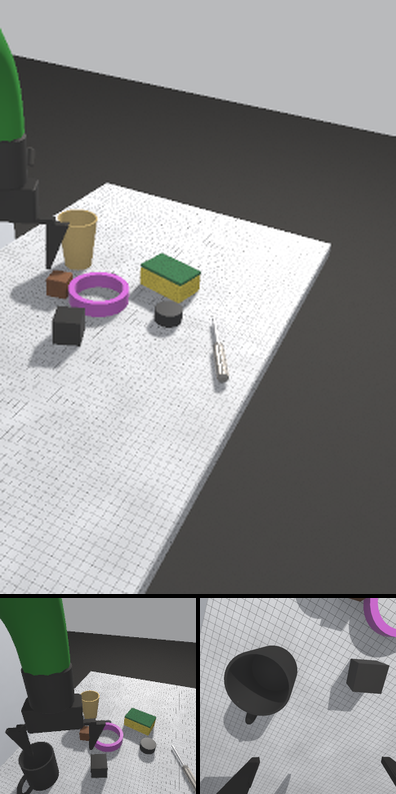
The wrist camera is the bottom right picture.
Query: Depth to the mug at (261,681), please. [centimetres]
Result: Around 24.5 centimetres.
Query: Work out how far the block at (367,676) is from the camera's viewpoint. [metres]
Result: Around 0.193 metres.
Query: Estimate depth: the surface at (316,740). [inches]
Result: Around 11.3 inches.
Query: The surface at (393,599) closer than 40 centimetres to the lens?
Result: Yes.
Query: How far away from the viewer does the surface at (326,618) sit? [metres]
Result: Around 0.206 metres.
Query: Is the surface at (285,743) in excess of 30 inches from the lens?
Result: No.
